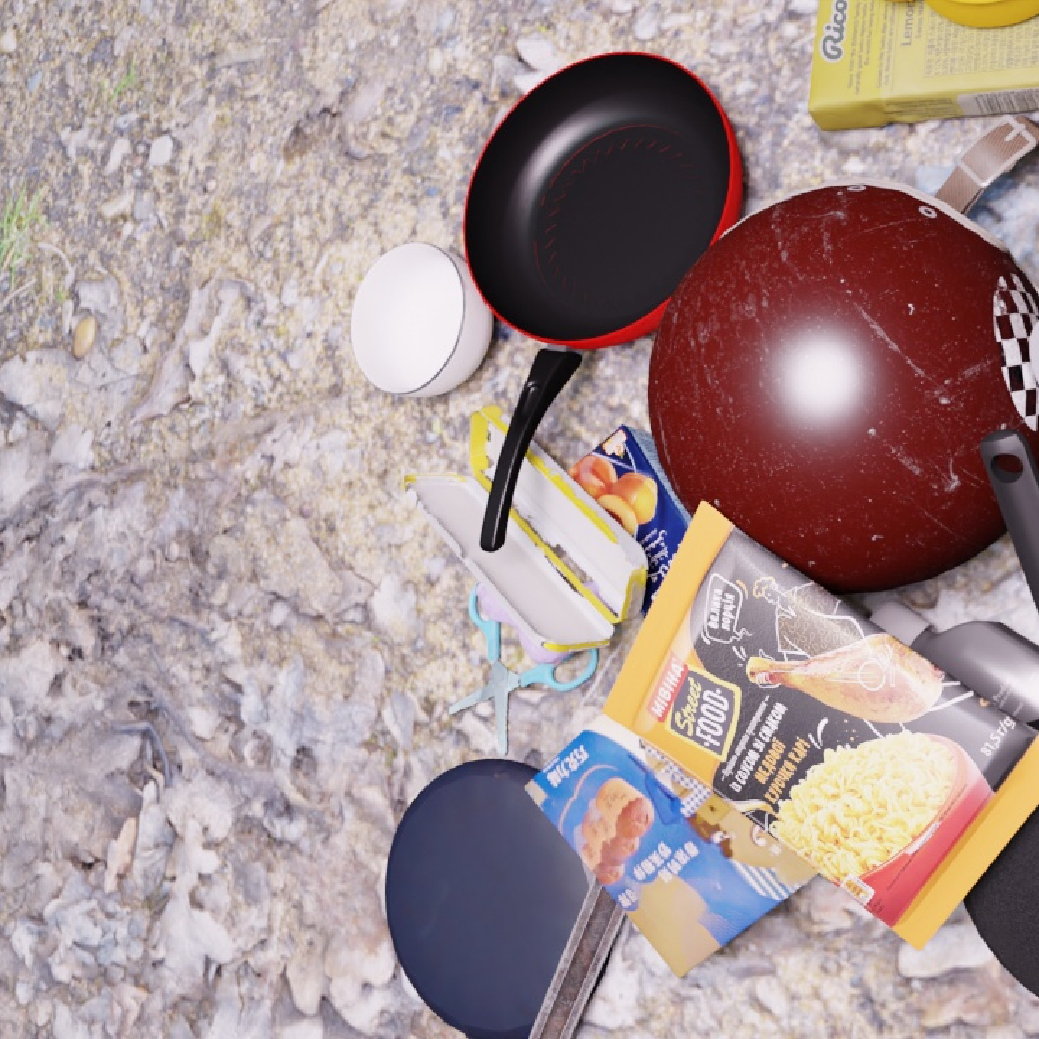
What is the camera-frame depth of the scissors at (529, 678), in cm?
96.1
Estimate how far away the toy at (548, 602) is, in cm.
92.8
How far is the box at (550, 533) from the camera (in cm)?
90.1
